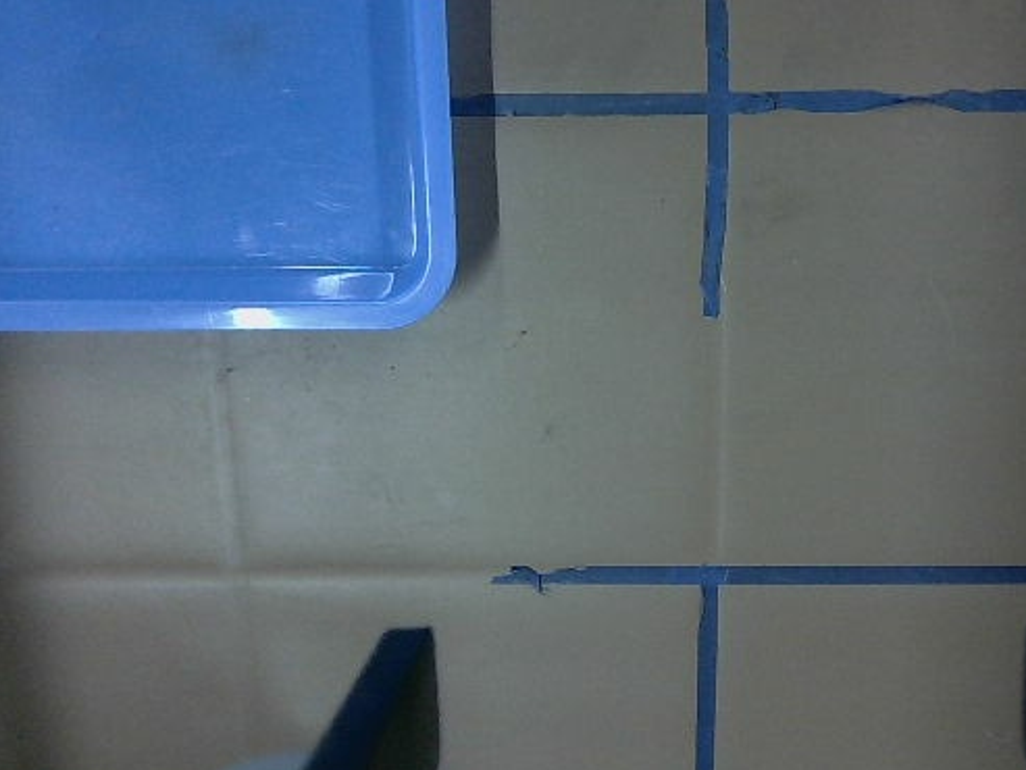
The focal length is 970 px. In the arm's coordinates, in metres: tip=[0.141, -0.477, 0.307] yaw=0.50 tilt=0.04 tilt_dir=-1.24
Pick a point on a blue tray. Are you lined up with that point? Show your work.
Blue tray: at (217, 94)
Spot straight below the gripper: (684, 317)
Offset right in the picture: about -0.215 m
Offset up in the picture: about 0.111 m
Picture right, in the arm's axes = (cos(yaw), sin(yaw)) = (cos(0.50), sin(0.50)) = (0.878, 0.479)
Picture up, in the arm's axes = (-sin(yaw), cos(yaw)) = (-0.479, 0.878)
Move = offset right * picture right + offset up * picture up = -0.215 * (0.878, 0.479) + 0.111 * (-0.479, 0.878) = (-0.242, -0.006) m
Goal = tip + move = (0.141, -0.477) + (-0.242, -0.006) = (-0.101, -0.483) m
Length of the move = sqrt((-0.242)^2 + (-0.006)^2) = 0.242 m
Lined up (within 0.02 m)? 0.242 >= 0.02, so no
